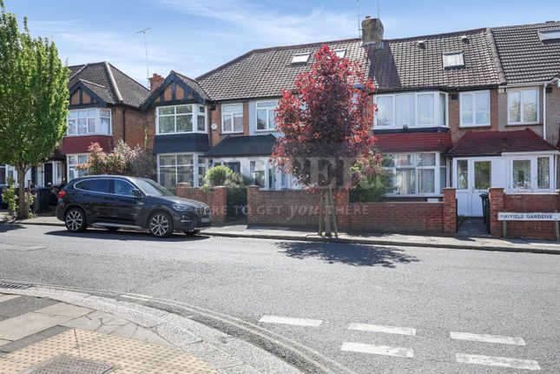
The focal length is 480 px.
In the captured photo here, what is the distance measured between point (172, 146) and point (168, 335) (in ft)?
66.4

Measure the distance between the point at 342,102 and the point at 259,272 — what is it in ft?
21.8

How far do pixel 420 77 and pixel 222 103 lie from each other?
979cm

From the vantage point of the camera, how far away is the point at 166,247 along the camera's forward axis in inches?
443

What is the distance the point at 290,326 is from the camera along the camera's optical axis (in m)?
5.56

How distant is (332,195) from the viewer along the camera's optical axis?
1448 cm

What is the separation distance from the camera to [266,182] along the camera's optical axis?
23.0 metres

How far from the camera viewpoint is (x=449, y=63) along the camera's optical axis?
22.3 m

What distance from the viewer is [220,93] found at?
25.0 m

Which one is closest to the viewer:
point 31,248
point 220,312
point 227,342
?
point 227,342

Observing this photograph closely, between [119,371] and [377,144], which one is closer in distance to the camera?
[119,371]

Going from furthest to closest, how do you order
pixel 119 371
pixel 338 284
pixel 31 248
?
pixel 31 248, pixel 338 284, pixel 119 371

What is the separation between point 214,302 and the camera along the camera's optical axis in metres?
6.57

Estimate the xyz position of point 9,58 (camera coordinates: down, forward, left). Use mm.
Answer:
(-4980, 18531, 10535)

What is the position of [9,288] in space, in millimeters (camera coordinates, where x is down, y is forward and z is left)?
(1544, 7273, 4122)

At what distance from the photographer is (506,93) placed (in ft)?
66.4

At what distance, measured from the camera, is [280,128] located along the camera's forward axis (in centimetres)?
1415

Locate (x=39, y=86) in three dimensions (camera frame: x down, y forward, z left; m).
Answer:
(-3.95, 18.78, 9.48)

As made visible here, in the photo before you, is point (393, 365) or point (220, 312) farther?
point (220, 312)

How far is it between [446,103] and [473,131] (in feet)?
5.64

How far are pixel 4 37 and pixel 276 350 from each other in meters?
18.9

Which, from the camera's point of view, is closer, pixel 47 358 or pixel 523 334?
pixel 47 358

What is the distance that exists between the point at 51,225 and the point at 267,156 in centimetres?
958
